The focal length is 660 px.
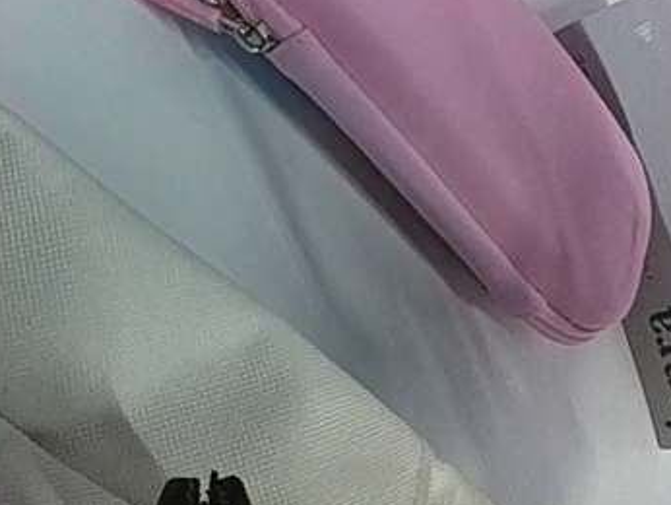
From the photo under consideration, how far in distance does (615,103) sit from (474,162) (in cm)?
11.8

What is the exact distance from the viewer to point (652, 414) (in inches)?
12.49

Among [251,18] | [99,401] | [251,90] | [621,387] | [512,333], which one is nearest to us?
[99,401]

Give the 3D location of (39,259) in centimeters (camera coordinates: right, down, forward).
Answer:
(-5.9, 0.2, 12.3)

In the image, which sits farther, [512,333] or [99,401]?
[512,333]

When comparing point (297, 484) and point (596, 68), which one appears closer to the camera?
point (297, 484)

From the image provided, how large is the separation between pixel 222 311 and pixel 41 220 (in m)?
0.043

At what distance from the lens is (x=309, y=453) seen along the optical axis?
14.1 centimetres

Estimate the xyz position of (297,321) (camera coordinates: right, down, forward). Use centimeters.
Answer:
(-1.1, 2.0, 18.9)

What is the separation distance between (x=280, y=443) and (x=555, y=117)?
0.149 meters

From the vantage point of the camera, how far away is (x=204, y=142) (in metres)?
0.180

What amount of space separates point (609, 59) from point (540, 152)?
0.321 feet

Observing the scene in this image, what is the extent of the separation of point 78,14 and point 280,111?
0.068m

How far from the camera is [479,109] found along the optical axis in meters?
0.197

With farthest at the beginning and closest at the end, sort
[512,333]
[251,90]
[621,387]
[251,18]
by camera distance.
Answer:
[621,387] > [512,333] > [251,90] > [251,18]

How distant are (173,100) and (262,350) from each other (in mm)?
78

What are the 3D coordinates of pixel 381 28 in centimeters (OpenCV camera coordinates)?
(1.4, -6.1, 17.6)

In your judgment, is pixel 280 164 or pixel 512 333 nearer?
pixel 280 164

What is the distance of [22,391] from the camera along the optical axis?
126mm

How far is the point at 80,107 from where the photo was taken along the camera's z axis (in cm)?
15.9

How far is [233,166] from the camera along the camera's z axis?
185mm

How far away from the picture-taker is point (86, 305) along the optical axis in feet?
0.415

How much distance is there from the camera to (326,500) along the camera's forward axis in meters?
0.141
